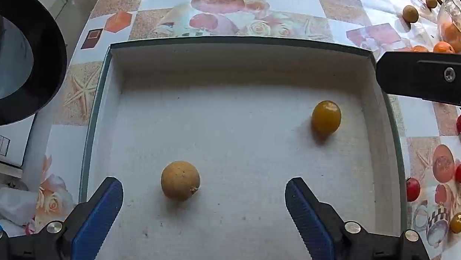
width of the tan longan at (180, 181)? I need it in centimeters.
2.4 cm.
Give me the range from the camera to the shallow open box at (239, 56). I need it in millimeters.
166 mm.
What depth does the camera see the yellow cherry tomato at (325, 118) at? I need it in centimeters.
14.3 cm.
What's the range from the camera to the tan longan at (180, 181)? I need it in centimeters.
12.7 cm.
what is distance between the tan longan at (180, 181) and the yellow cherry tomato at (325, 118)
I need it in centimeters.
10.5 cm.
